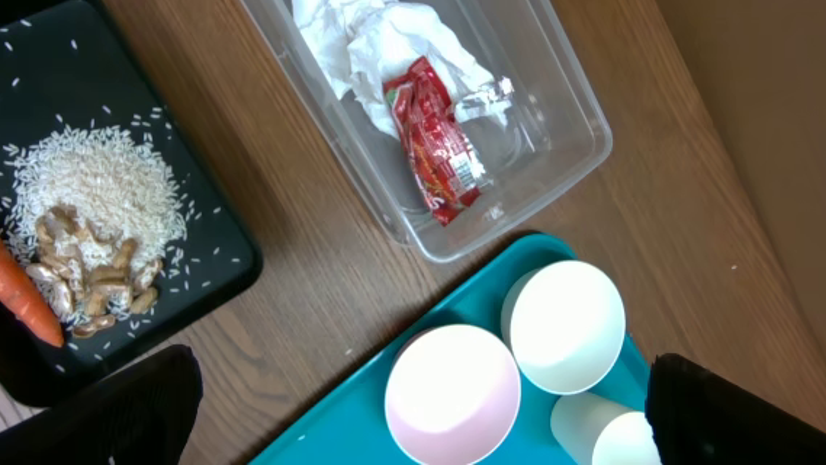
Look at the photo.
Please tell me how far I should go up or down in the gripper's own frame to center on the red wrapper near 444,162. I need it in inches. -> down 2.9 inches
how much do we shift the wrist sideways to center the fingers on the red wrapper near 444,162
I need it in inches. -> right 0.7 inches
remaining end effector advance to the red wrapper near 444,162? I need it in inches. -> 12.3 inches
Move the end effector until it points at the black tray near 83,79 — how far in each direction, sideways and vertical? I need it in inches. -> left 10.3 inches; up 0.0 inches
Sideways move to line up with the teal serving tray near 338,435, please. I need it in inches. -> left 3.0 inches
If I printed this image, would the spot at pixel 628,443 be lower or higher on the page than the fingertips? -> lower
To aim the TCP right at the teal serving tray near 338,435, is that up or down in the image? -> down
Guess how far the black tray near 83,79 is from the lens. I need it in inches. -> 14.1 inches
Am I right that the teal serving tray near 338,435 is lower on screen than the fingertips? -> yes
